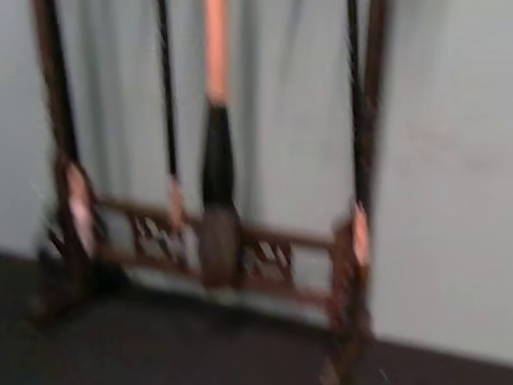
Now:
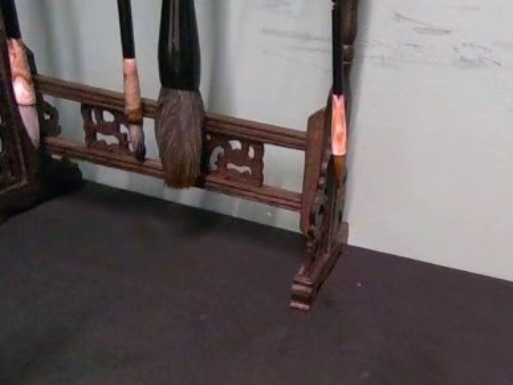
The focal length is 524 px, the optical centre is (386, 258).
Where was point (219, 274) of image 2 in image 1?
[252, 369]
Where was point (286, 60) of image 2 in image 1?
[312, 171]
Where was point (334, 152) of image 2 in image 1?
[356, 251]
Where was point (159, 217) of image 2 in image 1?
[197, 315]
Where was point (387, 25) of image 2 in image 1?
[401, 138]
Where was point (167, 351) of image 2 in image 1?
out of view
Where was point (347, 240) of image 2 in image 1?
[373, 334]
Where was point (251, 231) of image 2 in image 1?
[282, 326]
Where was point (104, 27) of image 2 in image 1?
[152, 149]
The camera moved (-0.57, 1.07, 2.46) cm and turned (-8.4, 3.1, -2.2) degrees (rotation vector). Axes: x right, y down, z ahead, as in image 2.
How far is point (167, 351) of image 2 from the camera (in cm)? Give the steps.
Same point in image 1: out of view, so can't triangulate
Depth ≈ 30.5 cm
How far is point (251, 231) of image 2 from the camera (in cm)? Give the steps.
Same point in image 1: (282, 326)
Lens distortion: small
Without the rotation = (282, 326) rotated by (8.4, -3.1, 2.2) degrees = (252, 245)
Shift in y = 245 − 231 = 14 px
Pixels from centre = 245 − 258 = -13 px
Depth = (focal length × move down − pixels from centre × move ahead) / shift = (524 × 1.07 − (-13) × 2.46) / 14 = (560.68 − (-31.98)) / 14 = 592.66 / 14 = 42.3 cm
